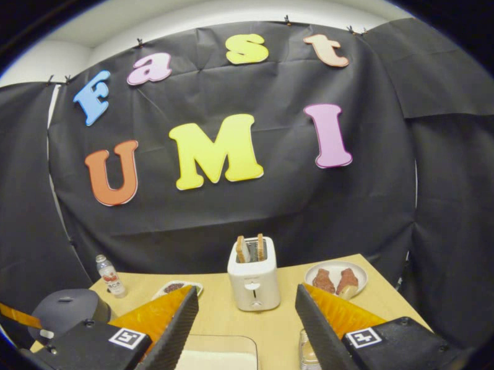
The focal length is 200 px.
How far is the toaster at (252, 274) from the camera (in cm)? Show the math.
Actual size ≈ 11.5 cm
Edge pixels: (229, 277), (275, 272)
Size in pixels = √((275 − 229)² + (277 − 272)²) = 46 px
Depth = focal length × actual size ÷ size in pixels = 200 × 11.5 ÷ 46 = 50.0 cm
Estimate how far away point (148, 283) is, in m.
0.686
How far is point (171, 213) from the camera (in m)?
0.802
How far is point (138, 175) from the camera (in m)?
0.766
